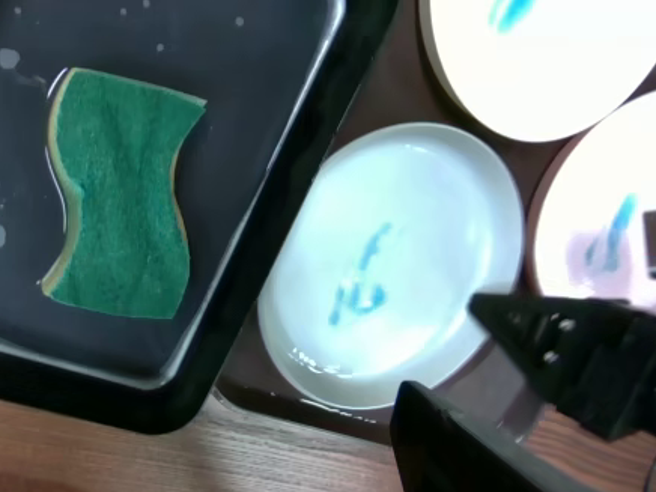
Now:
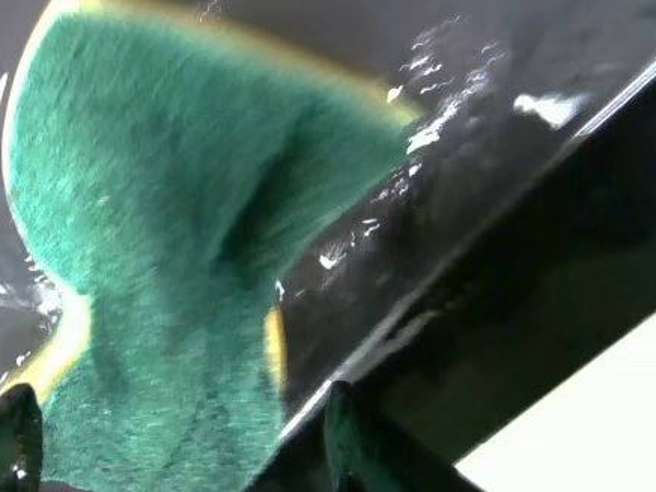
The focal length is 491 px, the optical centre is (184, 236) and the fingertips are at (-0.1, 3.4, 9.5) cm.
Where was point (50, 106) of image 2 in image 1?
[73, 100]
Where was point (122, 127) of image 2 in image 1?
[98, 107]
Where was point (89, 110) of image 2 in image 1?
[86, 102]
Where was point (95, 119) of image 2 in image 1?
[88, 104]
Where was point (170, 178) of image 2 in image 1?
[115, 128]
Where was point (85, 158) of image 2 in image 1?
[85, 119]
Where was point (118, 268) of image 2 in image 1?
[99, 165]
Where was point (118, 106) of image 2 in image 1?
[95, 101]
